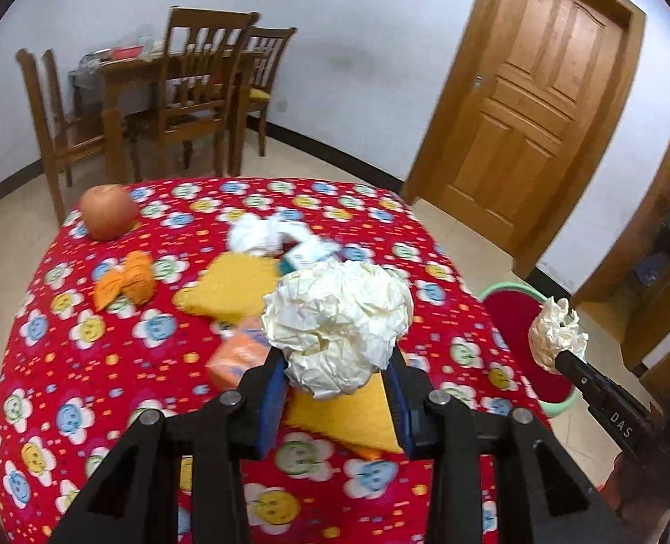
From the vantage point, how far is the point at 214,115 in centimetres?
107.9

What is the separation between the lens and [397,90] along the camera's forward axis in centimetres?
140.4

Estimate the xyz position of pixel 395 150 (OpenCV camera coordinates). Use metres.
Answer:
(0.376, -0.763, 1.625)

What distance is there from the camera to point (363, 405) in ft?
0.551

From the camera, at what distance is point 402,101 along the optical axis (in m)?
1.429

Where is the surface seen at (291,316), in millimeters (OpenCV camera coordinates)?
(-16, 16, 100)

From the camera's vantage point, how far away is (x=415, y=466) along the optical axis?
0.559 feet

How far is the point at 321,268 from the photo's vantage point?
107 millimetres

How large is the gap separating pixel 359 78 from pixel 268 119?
0.879 metres

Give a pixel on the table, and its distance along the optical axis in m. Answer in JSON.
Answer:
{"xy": [112, 381], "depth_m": 0.157}

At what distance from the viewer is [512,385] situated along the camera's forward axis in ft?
0.801

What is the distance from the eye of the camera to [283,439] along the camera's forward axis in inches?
6.59

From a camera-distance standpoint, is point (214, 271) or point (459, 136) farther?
point (459, 136)

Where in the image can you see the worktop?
[90,381]

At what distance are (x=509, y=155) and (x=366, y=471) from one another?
182.3 cm

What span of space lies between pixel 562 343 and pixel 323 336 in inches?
8.20

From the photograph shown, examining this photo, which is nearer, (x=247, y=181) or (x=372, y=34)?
(x=247, y=181)

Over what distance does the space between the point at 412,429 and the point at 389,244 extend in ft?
1.054
